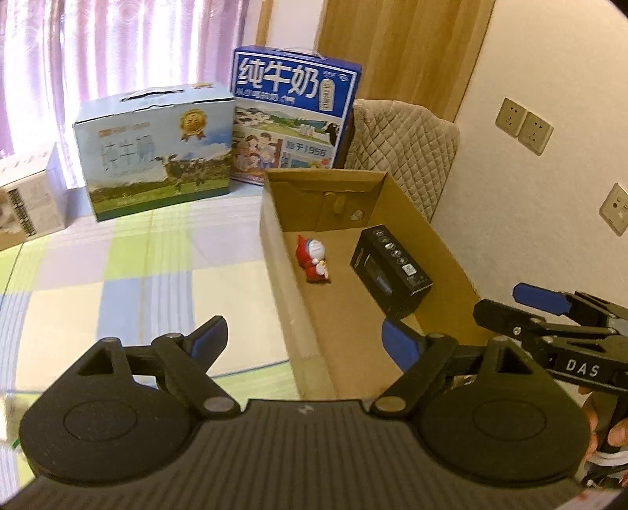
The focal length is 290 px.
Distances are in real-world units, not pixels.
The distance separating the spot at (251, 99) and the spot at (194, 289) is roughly 0.346 metres.
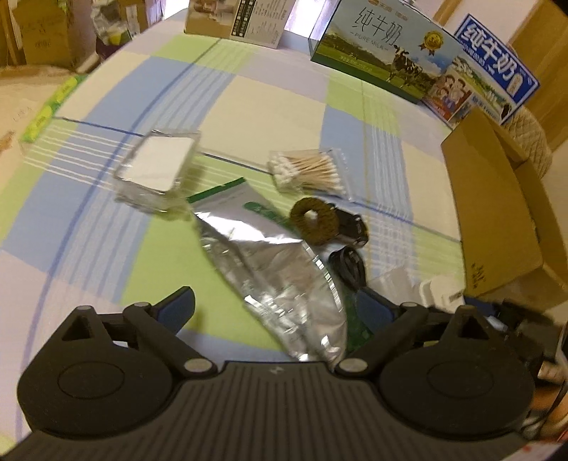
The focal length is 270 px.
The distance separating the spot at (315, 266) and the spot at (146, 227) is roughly 0.148 metres.
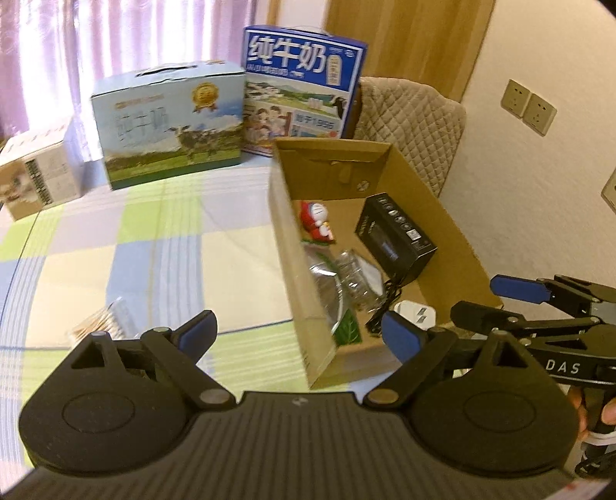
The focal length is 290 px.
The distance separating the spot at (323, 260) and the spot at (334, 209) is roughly 0.167 metres.
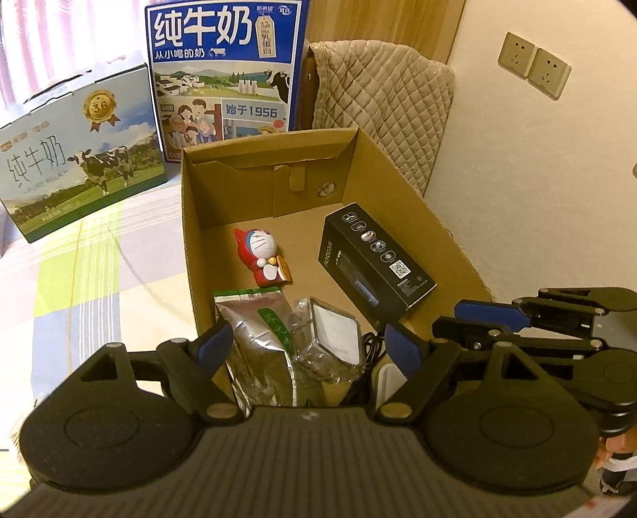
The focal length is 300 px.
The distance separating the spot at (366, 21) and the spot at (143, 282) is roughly 0.592 metres.
